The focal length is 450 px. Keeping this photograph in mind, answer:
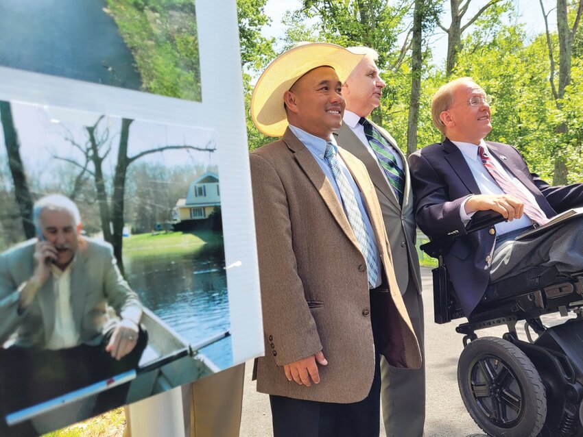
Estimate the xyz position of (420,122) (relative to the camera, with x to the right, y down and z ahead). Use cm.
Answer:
(547, -410, 1898)

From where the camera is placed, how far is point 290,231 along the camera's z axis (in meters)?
1.66

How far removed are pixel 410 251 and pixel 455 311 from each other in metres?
0.49

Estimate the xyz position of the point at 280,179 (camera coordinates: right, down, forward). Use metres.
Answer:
(-0.04, -0.15, 1.71)

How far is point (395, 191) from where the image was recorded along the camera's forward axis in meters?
2.48

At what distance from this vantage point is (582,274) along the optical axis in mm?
2059

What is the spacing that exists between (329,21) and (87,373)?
47.5 feet

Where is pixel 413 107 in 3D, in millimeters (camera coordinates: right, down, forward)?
(3543, -3206, 12922)

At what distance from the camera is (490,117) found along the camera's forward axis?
276 centimetres

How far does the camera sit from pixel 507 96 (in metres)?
15.4

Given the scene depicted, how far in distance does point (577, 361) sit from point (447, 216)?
3.06ft

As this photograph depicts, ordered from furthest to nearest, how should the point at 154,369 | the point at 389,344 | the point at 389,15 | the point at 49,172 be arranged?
the point at 389,15 → the point at 389,344 → the point at 154,369 → the point at 49,172

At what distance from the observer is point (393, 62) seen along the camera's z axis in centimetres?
1383

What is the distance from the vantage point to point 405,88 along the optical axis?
13.9 meters

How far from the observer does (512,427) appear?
226 cm

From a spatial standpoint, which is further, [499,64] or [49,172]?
[499,64]

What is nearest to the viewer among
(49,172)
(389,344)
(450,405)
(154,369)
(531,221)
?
(49,172)

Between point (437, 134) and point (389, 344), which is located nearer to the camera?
point (389, 344)

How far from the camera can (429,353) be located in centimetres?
411

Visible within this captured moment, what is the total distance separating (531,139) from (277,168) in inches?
644

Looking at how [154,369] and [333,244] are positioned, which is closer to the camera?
[154,369]

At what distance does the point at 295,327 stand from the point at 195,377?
0.84m

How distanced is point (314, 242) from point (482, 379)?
4.86 feet
